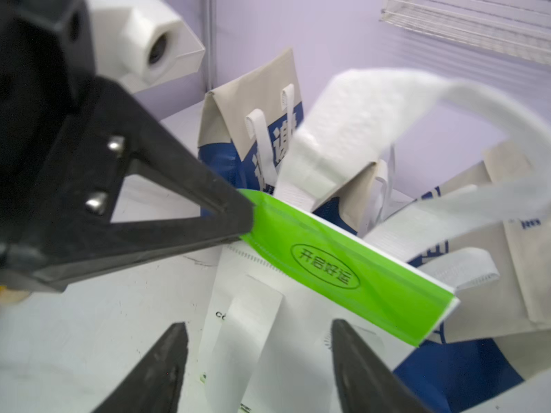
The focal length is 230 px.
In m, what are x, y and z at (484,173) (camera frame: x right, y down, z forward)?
(0.215, -0.032, 0.258)

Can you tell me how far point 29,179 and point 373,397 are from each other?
4.29 inches

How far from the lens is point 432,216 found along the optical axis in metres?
0.118

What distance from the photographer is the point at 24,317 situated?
0.957 feet

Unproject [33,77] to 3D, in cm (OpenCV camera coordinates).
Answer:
(-6.3, -3.1, 5.4)

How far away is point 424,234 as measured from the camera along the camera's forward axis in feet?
0.393

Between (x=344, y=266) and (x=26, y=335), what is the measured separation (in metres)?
0.418

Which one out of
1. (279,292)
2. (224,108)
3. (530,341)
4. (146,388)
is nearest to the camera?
(146,388)

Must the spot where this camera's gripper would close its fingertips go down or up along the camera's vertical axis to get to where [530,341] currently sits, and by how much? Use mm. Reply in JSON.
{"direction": "down", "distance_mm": 32}

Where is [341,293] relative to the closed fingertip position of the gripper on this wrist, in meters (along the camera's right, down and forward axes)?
(0.041, -0.007, 0.028)

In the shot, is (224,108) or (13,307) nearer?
(224,108)

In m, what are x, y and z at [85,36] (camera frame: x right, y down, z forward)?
(-0.055, -0.045, 0.061)

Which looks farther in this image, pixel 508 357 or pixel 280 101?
pixel 280 101

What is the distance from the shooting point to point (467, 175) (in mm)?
278

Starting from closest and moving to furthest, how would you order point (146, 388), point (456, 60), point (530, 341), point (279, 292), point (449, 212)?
point (146, 388) < point (449, 212) < point (279, 292) < point (530, 341) < point (456, 60)

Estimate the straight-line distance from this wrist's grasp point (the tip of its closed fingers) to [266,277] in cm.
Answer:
4.1

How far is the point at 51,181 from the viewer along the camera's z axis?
2.33 inches

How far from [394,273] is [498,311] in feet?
0.362

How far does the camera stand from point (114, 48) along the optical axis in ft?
0.354

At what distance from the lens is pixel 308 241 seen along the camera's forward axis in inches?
4.68

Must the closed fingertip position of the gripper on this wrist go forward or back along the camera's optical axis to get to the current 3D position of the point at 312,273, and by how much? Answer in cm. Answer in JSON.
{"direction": "forward", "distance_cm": 2.9}

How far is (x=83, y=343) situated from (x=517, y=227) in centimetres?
47.4

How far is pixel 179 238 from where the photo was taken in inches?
3.30

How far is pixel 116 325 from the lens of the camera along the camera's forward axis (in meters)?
0.310

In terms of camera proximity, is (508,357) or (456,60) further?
(456,60)

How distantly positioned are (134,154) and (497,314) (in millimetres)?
232

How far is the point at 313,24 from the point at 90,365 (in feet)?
2.295
